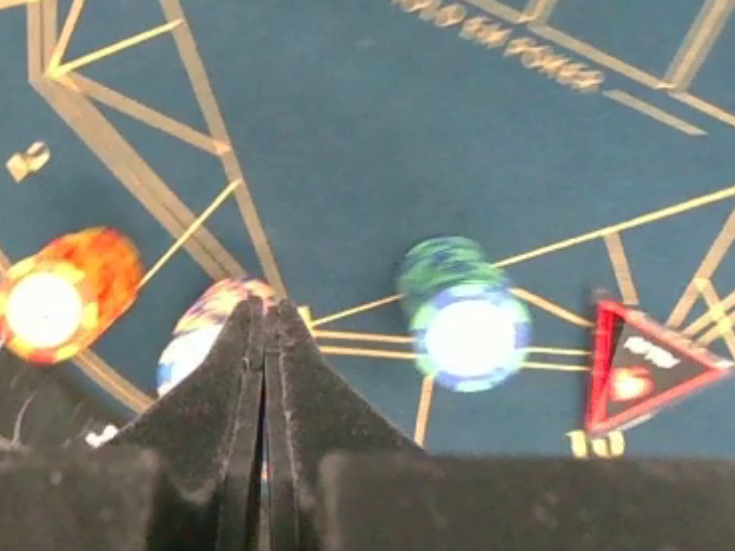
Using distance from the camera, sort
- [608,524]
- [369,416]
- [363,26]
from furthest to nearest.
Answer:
[363,26] → [369,416] → [608,524]

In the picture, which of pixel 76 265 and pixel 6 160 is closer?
pixel 76 265

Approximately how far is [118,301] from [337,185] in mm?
105

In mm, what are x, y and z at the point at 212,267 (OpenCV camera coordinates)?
(-70, -4, 348)

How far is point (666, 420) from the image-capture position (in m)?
0.366

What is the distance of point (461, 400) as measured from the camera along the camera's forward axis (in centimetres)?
36.5

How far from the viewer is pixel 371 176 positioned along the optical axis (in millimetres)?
337

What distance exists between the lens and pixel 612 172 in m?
0.337

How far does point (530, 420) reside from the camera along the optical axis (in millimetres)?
367

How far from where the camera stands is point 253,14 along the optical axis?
12.54 inches

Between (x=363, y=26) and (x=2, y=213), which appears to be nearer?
(x=363, y=26)

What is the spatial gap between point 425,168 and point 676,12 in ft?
0.382

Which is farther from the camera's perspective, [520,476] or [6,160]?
[6,160]

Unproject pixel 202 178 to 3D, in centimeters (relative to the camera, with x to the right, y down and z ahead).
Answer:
(-7.3, -4.3, 33.7)

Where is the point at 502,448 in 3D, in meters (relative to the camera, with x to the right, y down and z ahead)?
(0.060, 0.078, 0.371)

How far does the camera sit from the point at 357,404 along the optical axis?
9.6 centimetres

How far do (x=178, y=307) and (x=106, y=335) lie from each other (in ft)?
0.124

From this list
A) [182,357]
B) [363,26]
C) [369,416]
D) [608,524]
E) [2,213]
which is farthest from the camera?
[2,213]

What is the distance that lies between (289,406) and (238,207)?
25.6 cm

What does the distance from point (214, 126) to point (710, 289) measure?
0.223 meters

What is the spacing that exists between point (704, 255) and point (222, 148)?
0.210 meters

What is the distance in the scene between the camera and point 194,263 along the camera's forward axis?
34.7cm

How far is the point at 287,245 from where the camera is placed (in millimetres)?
345
